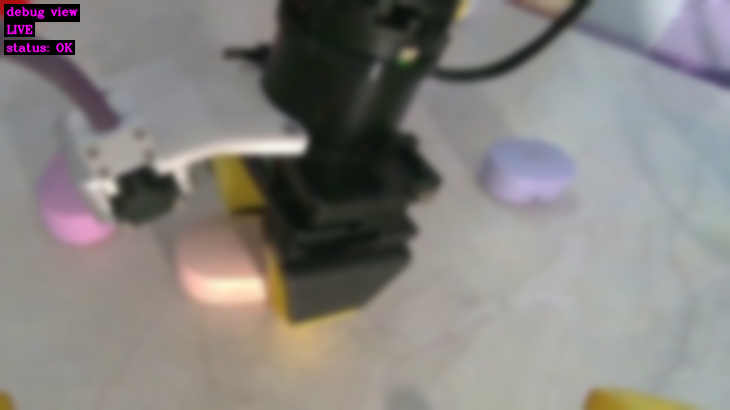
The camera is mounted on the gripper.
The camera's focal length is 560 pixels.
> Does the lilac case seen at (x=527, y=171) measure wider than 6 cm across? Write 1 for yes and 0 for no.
0
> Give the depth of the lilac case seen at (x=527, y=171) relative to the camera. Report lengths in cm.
approx. 34.0 cm
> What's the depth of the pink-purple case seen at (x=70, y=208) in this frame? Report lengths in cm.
approx. 26.0 cm
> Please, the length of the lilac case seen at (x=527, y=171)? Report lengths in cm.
approx. 5.9 cm
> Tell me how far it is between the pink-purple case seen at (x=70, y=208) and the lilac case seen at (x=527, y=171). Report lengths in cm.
approx. 26.3 cm
